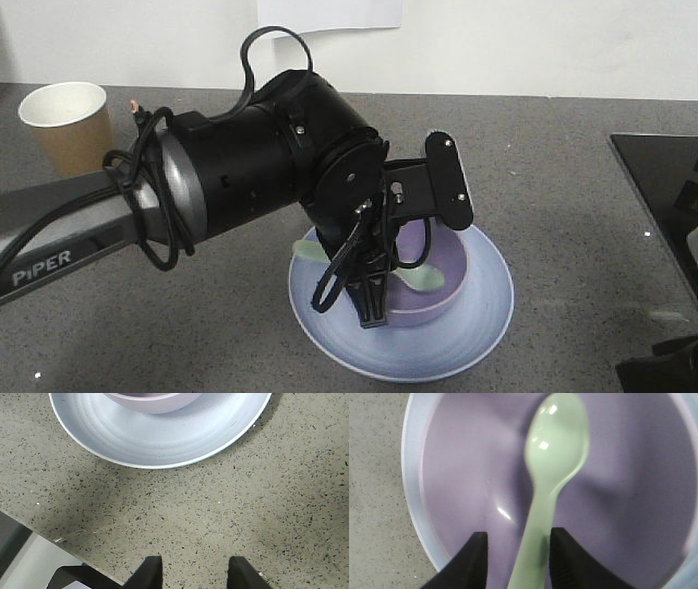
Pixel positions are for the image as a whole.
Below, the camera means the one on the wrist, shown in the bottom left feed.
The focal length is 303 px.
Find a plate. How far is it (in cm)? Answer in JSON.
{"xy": [185, 433], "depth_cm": 29.2}
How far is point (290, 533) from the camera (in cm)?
26.2
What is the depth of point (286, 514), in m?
0.268
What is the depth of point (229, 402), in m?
0.298
